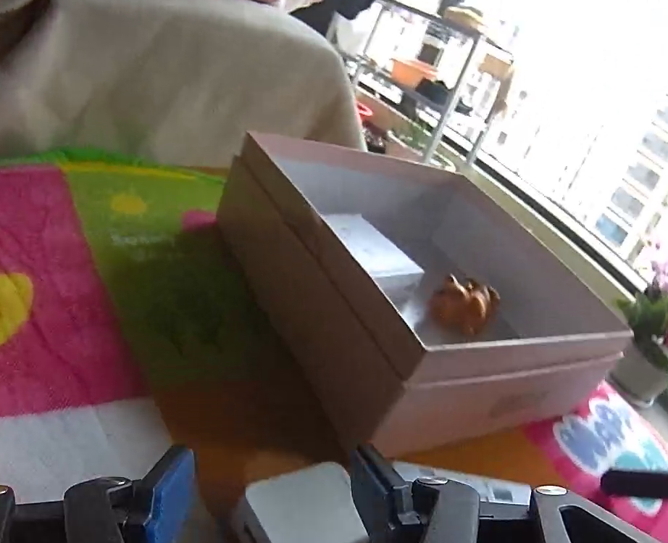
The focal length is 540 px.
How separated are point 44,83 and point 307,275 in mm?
232

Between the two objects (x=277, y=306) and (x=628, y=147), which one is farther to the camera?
(x=628, y=147)

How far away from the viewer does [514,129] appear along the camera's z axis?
2.413 meters

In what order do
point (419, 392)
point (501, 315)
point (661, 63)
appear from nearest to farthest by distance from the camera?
point (419, 392) < point (501, 315) < point (661, 63)

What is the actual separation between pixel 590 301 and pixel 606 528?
0.940 feet

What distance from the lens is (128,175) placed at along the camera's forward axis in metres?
0.360

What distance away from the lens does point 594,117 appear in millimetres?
2226

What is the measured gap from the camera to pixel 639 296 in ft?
5.216

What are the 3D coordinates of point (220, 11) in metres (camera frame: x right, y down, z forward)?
(-0.083, -0.206, 0.385)

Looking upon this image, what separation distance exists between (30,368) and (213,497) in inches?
3.71

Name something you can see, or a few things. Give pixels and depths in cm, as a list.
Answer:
- white plug adapter (303, 530): 16.4 cm

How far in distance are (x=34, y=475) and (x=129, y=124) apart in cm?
29.7

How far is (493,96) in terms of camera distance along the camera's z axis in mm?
2223

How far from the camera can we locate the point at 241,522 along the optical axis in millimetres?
169

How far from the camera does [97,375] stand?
0.691ft

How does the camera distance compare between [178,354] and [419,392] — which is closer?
[419,392]

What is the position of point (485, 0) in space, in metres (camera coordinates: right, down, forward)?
(0.791, -1.372, 2.431)

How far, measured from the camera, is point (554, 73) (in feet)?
7.581
